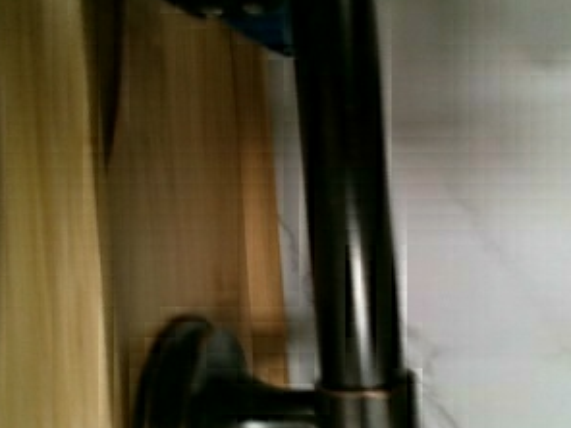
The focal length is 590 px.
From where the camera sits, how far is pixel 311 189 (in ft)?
0.476

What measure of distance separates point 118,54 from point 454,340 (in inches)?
6.14

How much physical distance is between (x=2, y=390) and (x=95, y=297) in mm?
24

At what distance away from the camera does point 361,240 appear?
14.0cm

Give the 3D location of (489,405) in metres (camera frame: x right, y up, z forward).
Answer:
(0.075, -0.071, 0.217)

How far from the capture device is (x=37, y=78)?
114 mm

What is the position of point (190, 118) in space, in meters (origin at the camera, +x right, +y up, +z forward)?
(-0.027, 0.028, 0.174)

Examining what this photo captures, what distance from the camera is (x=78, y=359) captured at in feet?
0.365

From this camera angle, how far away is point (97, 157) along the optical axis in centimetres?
11.4

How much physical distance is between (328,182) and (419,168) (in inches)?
3.64

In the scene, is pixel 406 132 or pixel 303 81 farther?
pixel 406 132

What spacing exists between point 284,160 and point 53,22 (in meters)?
0.132

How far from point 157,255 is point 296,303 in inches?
3.91

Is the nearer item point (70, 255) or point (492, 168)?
point (70, 255)

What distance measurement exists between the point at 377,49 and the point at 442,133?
0.280 ft

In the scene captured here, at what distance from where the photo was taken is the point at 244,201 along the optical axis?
0.691 ft

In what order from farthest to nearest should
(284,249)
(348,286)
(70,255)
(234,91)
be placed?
(284,249) → (234,91) → (348,286) → (70,255)

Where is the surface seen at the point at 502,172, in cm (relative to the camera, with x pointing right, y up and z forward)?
(8.1, 1.5, 21.6)

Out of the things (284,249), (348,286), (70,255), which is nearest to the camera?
(70,255)

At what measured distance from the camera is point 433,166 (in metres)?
0.223

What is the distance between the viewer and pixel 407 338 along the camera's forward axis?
0.739ft

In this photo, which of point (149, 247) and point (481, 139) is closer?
point (149, 247)

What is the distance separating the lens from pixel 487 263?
0.217m
